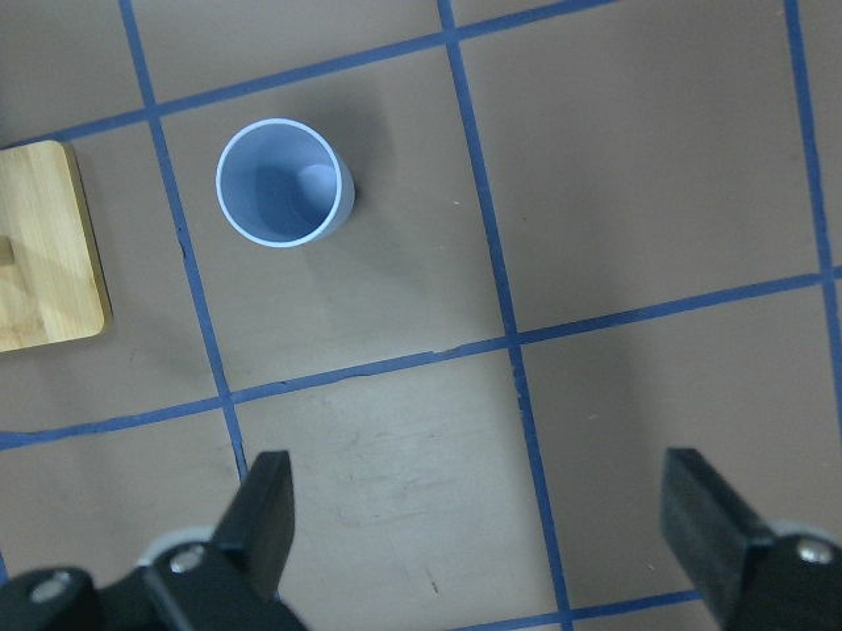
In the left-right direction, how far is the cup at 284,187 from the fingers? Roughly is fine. 13 centimeters left, more or less.
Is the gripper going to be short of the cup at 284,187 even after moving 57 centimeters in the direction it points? no
